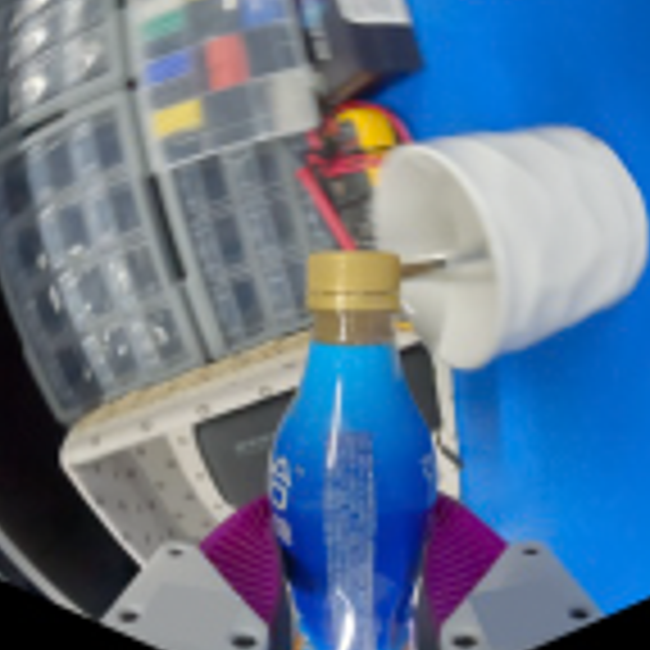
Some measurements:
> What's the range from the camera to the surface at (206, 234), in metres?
0.339 m.
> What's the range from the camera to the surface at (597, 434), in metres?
0.187 m.
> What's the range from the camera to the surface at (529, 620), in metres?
0.057 m.
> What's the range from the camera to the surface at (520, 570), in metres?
0.077 m.
